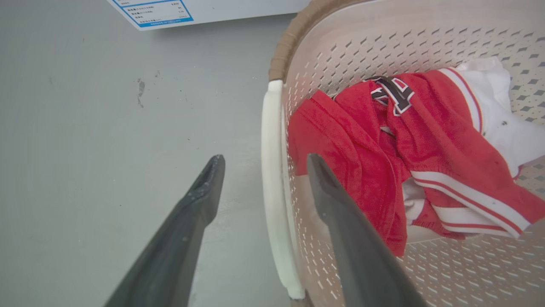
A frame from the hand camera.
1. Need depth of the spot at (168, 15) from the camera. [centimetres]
about 25.2 cm
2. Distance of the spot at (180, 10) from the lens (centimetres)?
about 24.6 cm
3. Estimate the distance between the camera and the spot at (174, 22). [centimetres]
about 25.3 cm
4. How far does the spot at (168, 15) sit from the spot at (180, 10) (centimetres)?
about 1.9 cm
